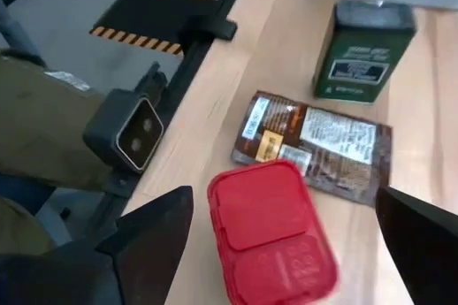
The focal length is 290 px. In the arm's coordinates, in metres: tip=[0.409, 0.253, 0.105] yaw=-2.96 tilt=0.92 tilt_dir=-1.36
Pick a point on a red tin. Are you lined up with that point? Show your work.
Red tin: at (271, 232)
Where the gripper would land if it went straight down: (283, 215)
Error right in the image ≈ -0.005 m
Error up in the image ≈ -0.007 m
Image right, in the arm's axes = (cos(yaw), sin(yaw)) = (cos(-2.96), sin(-2.96)) = (-0.984, -0.181)
Image up, in the arm's axes = (-sin(yaw), cos(yaw)) = (0.181, -0.984)
Move = error right × image right + error up × image up = -0.005 × (-0.984, -0.181) + (-0.007) × (0.181, -0.984) = (0.004, 0.008) m
Goal = tip + move = (0.409, 0.253) + (0.004, 0.008) = (0.413, 0.261) m
Length of the move = √(0.004² + 0.008²) = 0.009 m
Lined up (within 0.02 m)? 0.009 < 0.02, so yes
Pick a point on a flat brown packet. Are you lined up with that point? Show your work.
Flat brown packet: at (316, 145)
Where the gripper would land if it went straight down: (283, 215)
Error right in the image ≈ 0.033 m
Error up in the image ≈ 0.080 m
Image right, in the arm's axes = (cos(yaw), sin(yaw)) = (cos(-2.96), sin(-2.96)) = (-0.984, -0.181)
Image up, in the arm's axes = (-sin(yaw), cos(yaw)) = (0.181, -0.984)
Move = error right × image right + error up × image up = 0.033 × (-0.984, -0.181) + 0.080 × (0.181, -0.984) = (-0.018, -0.085) m
Goal = tip + move = (0.409, 0.253) + (-0.018, -0.085) = (0.391, 0.168) m
Length of the move = √((-0.018)² + (-0.085)²) = 0.087 m
Lined up (within 0.02 m)? 0.087 ≥ 0.02, so no
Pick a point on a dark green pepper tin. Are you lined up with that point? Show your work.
Dark green pepper tin: at (361, 51)
Where the gripper would land if it went straight down: (283, 215)
Error right in the image ≈ 0.066 m
Error up in the image ≈ 0.133 m
Image right, in the arm's axes = (cos(yaw), sin(yaw)) = (cos(-2.96), sin(-2.96)) = (-0.984, -0.181)
Image up, in the arm's axes = (-sin(yaw), cos(yaw)) = (0.181, -0.984)
Move = error right × image right + error up × image up = 0.066 × (-0.984, -0.181) + 0.133 × (0.181, -0.984) = (-0.041, -0.143) m
Goal = tip + move = (0.409, 0.253) + (-0.041, -0.143) = (0.368, 0.110) m
Length of the move = √((-0.041)² + (-0.143)²) = 0.149 m
Lined up (within 0.02 m)? 0.149 ≥ 0.02, so no
